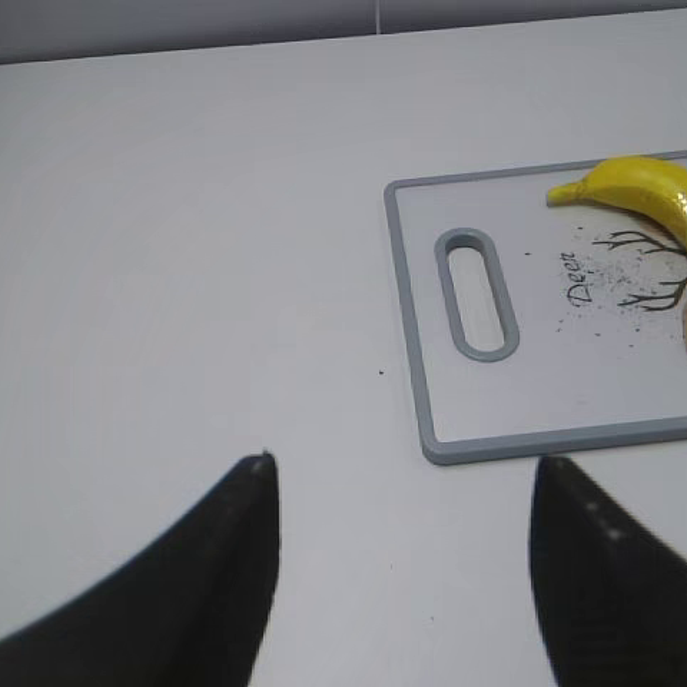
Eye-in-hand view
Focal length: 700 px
Give me the fingertip distance to the board at (x=431, y=359). Around 29.7 cm
